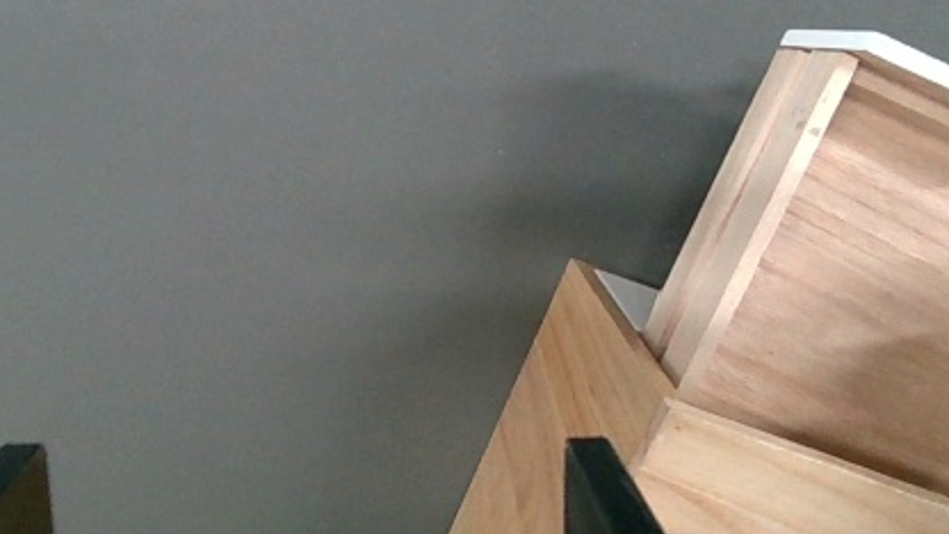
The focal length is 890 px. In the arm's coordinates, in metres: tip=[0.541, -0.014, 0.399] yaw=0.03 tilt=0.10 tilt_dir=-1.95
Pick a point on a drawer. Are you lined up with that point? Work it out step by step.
Drawer: at (911, 293)
Going straight down, the gripper lands at: (375, 149)
Offset right in the picture ≈ 0.275 m
Offset up in the picture ≈ -0.059 m
Picture right, in the arm's axes = (cos(yaw), sin(yaw)) = (cos(0.03), sin(0.03)) = (1.000, 0.030)
Picture up, in the arm's axes = (-sin(yaw), cos(yaw)) = (-0.030, 1.000)
Move = offset right · picture right + offset up · picture up = 0.275 · (1.000, 0.030) + (-0.059) · (-0.030, 1.000) = (0.277, -0.051) m
Goal = tip + move = (0.541, -0.014) + (0.277, -0.051) = (0.818, -0.065) m
Distance to move = √(0.277² + (-0.051)²) = 0.282 m
Lined up (within 0.02 m)? 0.282 ≥ 0.02, so no
